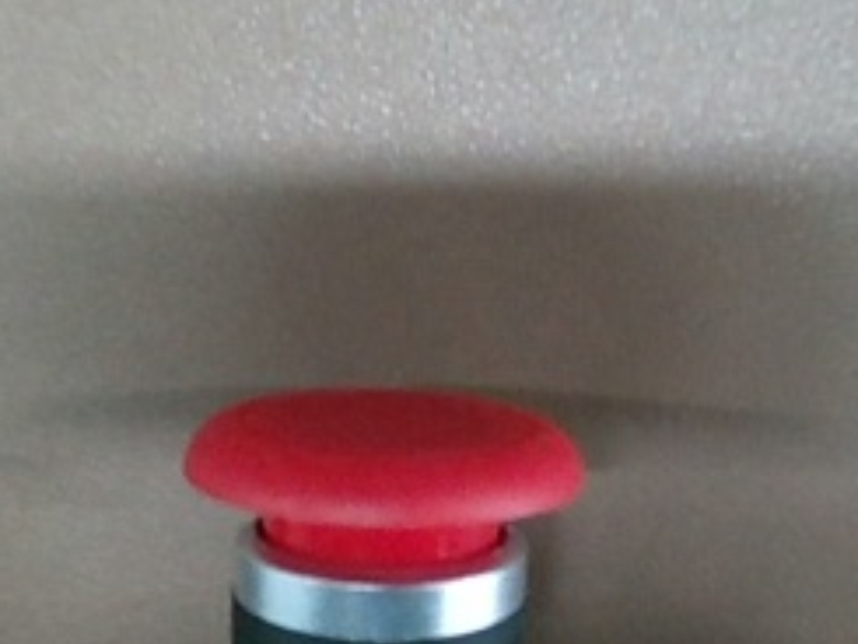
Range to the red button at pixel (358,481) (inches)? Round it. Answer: roughly 5 in
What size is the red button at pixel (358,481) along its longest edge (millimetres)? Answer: roughly 38 mm
